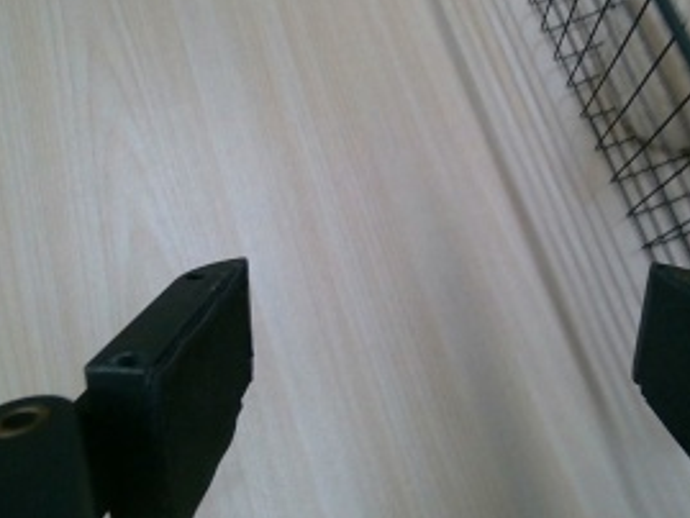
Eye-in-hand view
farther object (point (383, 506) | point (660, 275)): Point (383, 506)
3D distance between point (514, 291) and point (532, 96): 76 mm
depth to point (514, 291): 197 mm
